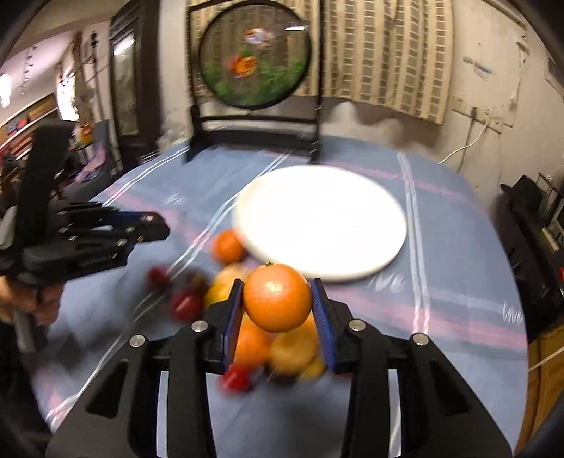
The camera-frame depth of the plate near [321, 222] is 13.0 inches.
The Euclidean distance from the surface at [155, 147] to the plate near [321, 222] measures 61.0 inches.
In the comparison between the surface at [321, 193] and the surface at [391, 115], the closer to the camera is the surface at [321, 193].
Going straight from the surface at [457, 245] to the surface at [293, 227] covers 10.9 inches.
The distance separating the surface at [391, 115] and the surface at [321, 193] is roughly 32.8 inches.
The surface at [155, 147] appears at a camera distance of 53.3 inches.
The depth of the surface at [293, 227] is 12.7 inches.
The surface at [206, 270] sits 10.6 inches from the camera.
